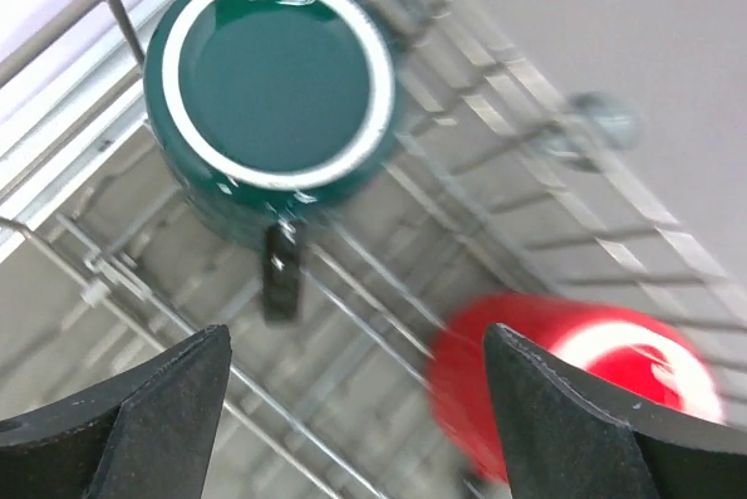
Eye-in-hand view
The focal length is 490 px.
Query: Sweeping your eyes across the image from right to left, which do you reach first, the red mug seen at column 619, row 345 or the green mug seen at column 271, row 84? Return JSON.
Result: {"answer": "the red mug"}
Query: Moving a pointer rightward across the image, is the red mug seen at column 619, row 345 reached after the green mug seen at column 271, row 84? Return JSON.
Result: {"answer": "yes"}
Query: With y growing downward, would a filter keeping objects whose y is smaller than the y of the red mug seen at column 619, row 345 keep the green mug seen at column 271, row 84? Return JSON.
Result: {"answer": "yes"}
